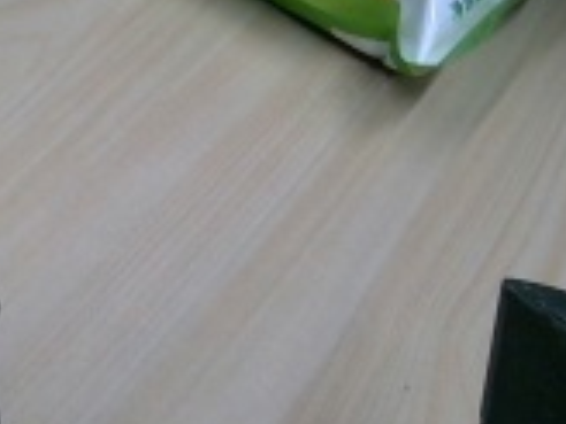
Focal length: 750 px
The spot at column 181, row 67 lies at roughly 24 centimetres from the camera.
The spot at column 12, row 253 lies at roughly 18 centimetres from the camera.
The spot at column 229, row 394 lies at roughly 16 centimetres from the camera.
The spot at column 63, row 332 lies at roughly 17 centimetres from the camera.
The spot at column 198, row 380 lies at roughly 16 centimetres from the camera.
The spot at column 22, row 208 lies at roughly 19 centimetres from the camera.
